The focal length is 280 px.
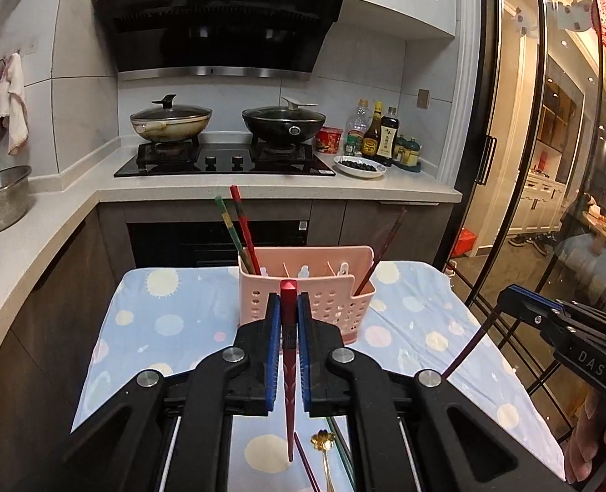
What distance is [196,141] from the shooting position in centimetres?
105.1

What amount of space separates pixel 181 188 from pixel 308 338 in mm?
750

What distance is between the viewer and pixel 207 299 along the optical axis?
0.450 meters

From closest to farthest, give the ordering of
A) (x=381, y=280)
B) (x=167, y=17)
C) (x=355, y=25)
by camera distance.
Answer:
1. (x=381, y=280)
2. (x=167, y=17)
3. (x=355, y=25)

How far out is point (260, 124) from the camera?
0.903 m

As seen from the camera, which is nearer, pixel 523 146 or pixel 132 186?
pixel 132 186

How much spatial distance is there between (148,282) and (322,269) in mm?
310

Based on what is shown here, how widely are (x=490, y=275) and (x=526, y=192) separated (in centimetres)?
124.8

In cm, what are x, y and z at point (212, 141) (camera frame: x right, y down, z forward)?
(-42.3, -49.1, 120.2)

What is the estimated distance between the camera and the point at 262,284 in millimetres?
316

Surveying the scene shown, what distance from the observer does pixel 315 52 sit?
0.996 meters

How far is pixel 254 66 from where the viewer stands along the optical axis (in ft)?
3.355

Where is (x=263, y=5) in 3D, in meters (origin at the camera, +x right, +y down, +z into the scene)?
(-0.122, -0.820, 0.687)

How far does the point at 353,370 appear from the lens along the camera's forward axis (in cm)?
7.1

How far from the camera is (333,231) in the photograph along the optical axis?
0.956 metres

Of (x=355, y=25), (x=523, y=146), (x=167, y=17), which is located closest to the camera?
(x=167, y=17)

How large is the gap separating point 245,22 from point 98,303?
3.732ft

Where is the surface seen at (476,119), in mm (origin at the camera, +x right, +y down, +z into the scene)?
(707, -489, 882)

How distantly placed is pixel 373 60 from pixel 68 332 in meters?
1.654

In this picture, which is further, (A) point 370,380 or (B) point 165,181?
(B) point 165,181

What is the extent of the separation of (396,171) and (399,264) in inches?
26.42

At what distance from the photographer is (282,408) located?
0.313m

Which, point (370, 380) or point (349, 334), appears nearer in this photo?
point (370, 380)
